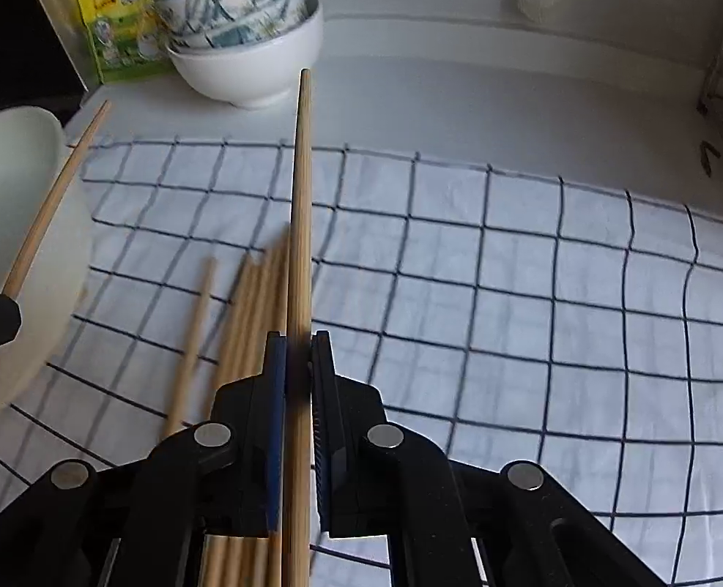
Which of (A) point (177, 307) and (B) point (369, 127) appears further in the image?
(B) point (369, 127)

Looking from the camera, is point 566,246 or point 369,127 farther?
point 369,127

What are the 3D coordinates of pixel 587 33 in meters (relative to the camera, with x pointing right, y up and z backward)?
(0.217, 0.224, -0.323)

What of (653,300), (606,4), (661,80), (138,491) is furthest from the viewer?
(661,80)

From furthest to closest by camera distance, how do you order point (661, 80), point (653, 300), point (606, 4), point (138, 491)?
point (661, 80)
point (606, 4)
point (653, 300)
point (138, 491)

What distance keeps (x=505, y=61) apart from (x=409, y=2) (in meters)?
0.104

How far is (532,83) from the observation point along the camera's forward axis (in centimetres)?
35.5

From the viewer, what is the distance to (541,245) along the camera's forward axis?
0.256m

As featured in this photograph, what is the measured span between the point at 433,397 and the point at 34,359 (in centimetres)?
23.2

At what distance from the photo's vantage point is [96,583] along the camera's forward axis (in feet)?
0.181

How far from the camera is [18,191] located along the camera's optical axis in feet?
0.976

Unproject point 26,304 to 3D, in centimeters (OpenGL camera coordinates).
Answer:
(-18.3, -1.1, -19.9)

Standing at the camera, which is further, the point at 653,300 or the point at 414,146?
the point at 414,146

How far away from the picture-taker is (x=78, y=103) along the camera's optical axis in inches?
15.97

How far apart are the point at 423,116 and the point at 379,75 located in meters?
0.072

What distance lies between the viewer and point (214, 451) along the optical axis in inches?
2.92

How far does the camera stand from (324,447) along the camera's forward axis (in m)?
0.083

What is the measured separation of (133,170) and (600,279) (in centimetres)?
34.7

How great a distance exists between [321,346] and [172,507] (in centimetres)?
5.9

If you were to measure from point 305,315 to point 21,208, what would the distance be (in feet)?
1.019

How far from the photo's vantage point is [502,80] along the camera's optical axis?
0.360 meters

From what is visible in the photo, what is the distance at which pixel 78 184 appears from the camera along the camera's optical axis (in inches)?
10.12

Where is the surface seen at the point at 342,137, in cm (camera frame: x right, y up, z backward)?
(-1.3, 12.0, -33.4)
